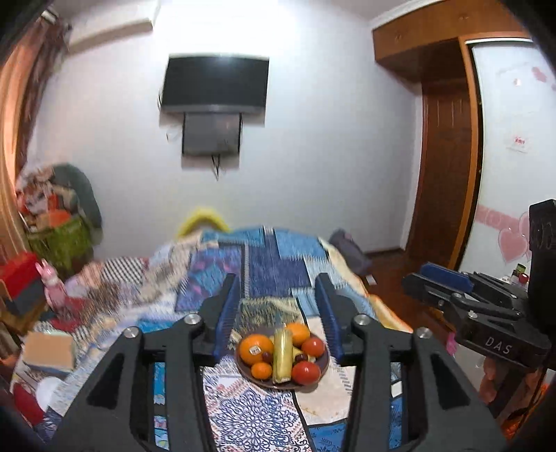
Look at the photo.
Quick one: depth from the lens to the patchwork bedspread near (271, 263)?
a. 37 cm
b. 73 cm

b.

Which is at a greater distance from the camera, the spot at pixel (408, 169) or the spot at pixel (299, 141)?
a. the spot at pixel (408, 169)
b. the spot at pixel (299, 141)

a.

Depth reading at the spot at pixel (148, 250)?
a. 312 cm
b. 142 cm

b.

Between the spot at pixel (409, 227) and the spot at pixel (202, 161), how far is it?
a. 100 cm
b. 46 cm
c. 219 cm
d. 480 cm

c.

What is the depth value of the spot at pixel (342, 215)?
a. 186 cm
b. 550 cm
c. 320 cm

a.

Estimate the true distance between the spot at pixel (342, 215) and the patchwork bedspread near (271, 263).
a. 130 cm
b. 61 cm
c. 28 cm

a.

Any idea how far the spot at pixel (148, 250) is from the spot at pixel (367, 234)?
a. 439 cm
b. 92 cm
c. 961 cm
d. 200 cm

d.

